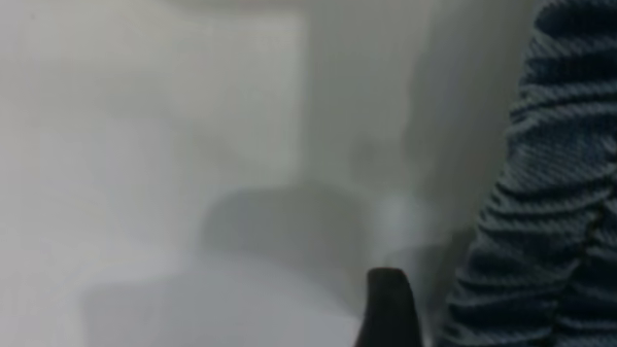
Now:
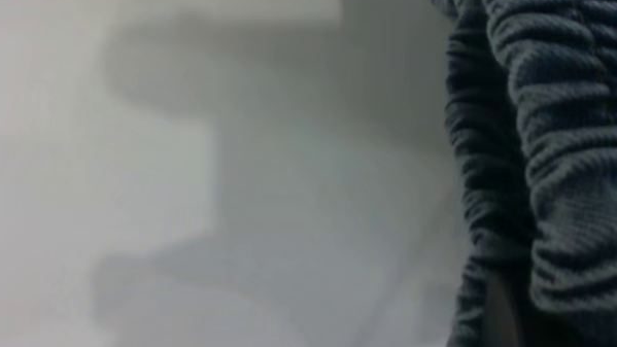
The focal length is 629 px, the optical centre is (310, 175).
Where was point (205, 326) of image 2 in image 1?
[243, 317]
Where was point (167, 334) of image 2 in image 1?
[182, 326]
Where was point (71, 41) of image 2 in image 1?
out of view
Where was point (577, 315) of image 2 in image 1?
on the gripper
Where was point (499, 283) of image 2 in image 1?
on the gripper
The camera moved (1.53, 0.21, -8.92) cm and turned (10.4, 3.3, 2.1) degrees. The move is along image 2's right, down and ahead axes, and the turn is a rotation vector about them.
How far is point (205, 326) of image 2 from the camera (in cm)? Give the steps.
Match in image 1: (243, 317)
Lens distortion: small
With the camera's turn undone = (243, 317) rotated by (-10.4, -3.3, -2.1) degrees = (209, 449)
Parallax in y = 449 - 326 = 123 px
Pixels from centre = 449 - 175 = 274 px
Depth = (focal length * move down - pixels from centre * move ahead) / parallax = (629 * 0.21 - 274 * (-8.92)) / 123 = (132.09 - (-2444.08)) / 123 = 2576.17 / 123 = 20.9 cm
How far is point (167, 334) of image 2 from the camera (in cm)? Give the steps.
Match in image 1: (182, 326)
Lens distortion: small
With the camera's turn undone = (182, 326) rotated by (-10.4, -3.3, -2.1) degrees = (142, 463)
Parallax in y = 463 - 334 = 129 px
Pixels from centre = 463 - 175 = 288 px
Depth = (focal length * move down - pixels from centre * move ahead) / parallax = (629 * 0.21 - 288 * (-8.92)) / 129 = (132.09 - (-2568.96)) / 129 = 2701.05 / 129 = 20.9 cm
